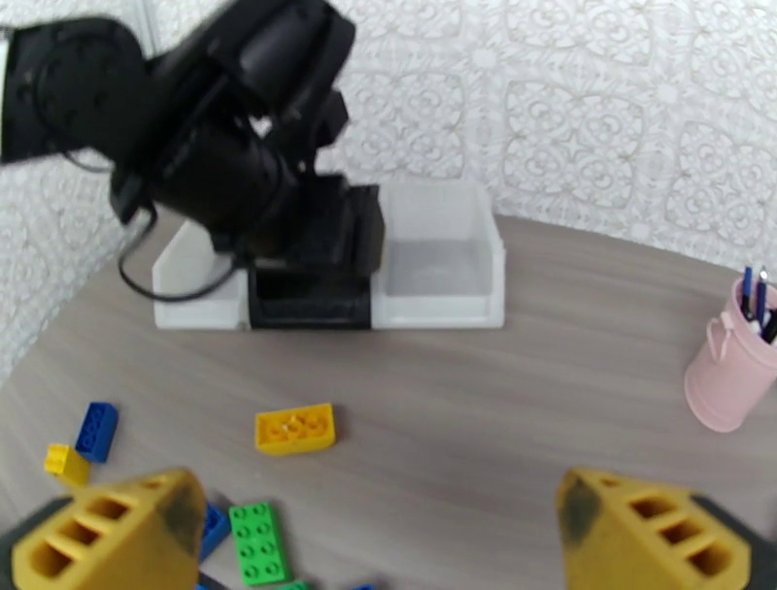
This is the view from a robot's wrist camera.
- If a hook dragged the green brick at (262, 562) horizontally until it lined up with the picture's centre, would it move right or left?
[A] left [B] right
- [B]
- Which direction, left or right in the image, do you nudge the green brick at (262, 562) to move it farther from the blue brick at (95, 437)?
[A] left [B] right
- [B]
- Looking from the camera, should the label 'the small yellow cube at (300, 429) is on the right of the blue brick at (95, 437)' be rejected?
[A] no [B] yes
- [A]
